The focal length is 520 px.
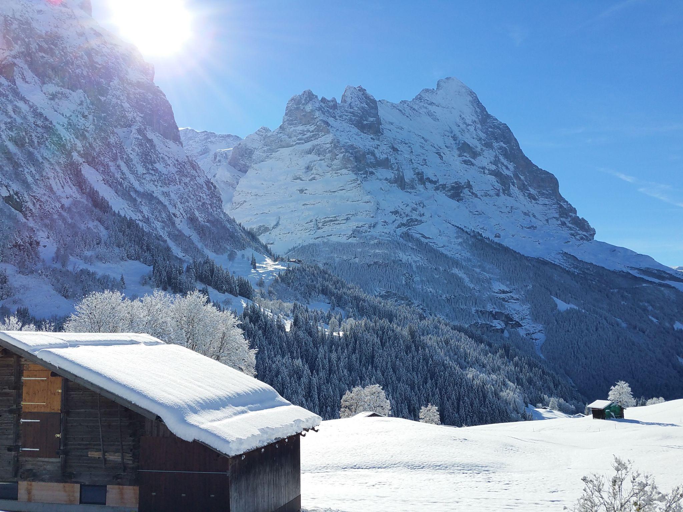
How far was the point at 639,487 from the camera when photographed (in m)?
11.6

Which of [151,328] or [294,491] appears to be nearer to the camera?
[294,491]

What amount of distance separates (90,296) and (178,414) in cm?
4823

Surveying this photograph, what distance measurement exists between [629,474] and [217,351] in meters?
40.3

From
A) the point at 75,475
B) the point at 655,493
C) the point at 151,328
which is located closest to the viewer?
the point at 655,493

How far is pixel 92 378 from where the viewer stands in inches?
629

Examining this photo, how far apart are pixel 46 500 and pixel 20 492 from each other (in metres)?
0.99

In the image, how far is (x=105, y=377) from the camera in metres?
15.9

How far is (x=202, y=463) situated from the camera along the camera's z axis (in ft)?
52.9

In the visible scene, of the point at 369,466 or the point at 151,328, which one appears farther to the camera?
the point at 151,328

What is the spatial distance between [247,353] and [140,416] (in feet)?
145

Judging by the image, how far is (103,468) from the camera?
55.9 feet

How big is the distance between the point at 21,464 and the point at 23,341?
4424mm

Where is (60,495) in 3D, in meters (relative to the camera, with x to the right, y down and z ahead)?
(-9.27, 7.89, 17.30)

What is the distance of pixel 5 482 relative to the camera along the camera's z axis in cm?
1766

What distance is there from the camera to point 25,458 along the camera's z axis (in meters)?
17.7

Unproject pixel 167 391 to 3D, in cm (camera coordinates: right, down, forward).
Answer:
(-536, 419, 1619)

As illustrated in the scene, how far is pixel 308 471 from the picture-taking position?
29781 millimetres

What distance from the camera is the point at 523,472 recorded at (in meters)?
31.1

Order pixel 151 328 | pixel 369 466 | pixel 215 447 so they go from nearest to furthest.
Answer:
pixel 215 447 < pixel 369 466 < pixel 151 328

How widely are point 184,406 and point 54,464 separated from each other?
5.86 metres

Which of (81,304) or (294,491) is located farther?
(81,304)

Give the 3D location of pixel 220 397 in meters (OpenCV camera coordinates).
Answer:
(-4.05, 4.74, 17.62)
